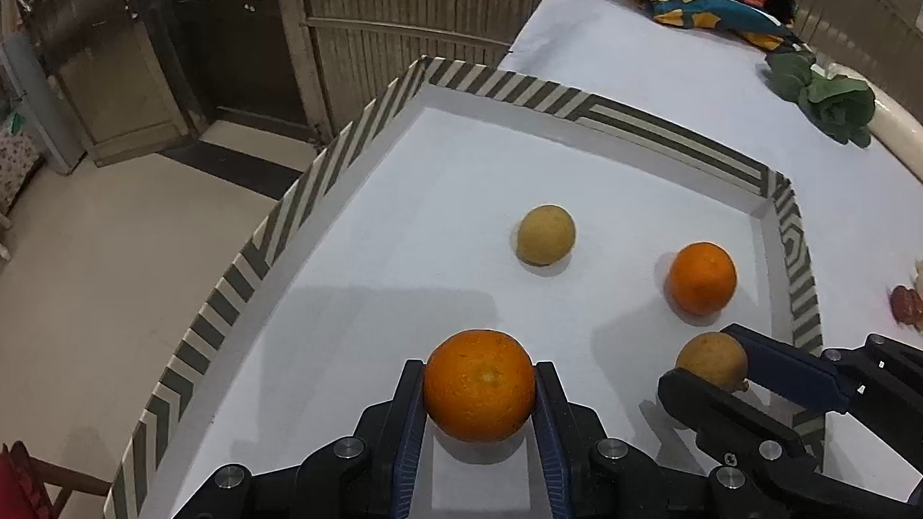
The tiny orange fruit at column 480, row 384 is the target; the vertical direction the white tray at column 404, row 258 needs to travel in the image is down.
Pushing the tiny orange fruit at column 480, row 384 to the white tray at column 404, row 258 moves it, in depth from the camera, farther
